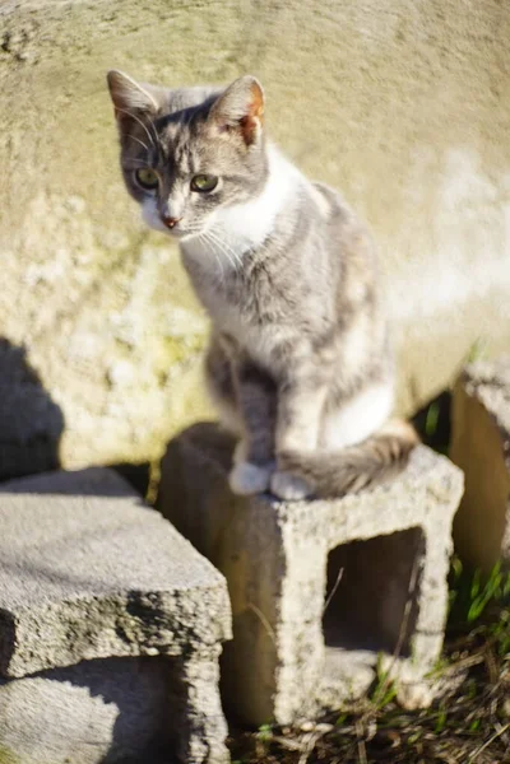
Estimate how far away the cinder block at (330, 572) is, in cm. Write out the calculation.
Edges: (157, 491), (464, 489)
Real span ≈ 23.5 cm
Span in the image = sqrt((464 - 157)^2 + (491 - 489)^2) = 307 px
Focal length ≈ 1770 px
Depth = focal length * real span / span in the image = 1770 * 23.5 / 307 = 135.5 cm
